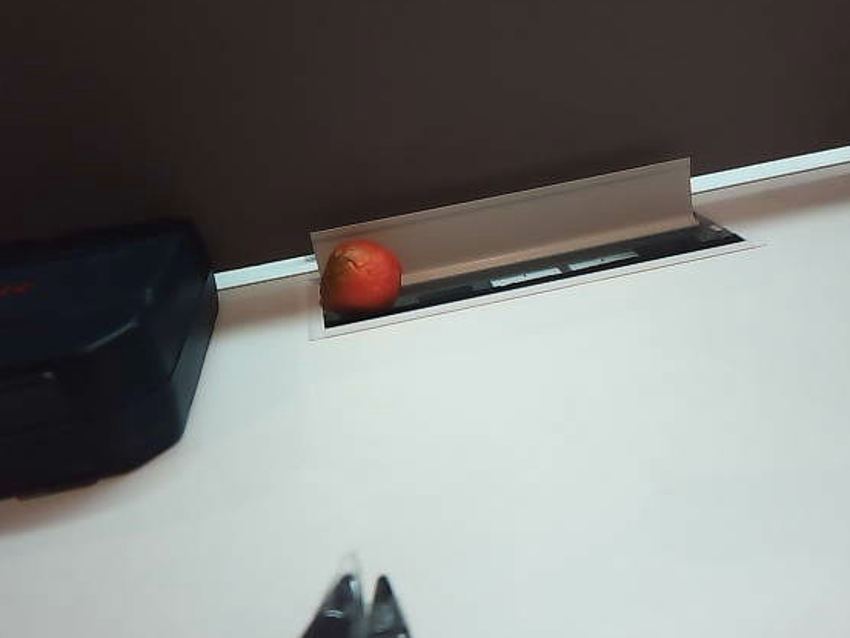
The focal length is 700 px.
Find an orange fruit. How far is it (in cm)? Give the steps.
Location: (363, 277)
Endpoints: (322, 279), (401, 279)
Apparent size = 401 - 322 = 79 px
Real size ≈ 6.8 cm
Depth = focal length · real size / apparent size = 700 · 6.8 / 79 = 60.3 cm
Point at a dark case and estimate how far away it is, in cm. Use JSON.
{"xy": [56, 354], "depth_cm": 39.6}
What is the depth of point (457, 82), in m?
0.62
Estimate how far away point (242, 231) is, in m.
0.65
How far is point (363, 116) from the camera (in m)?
0.62
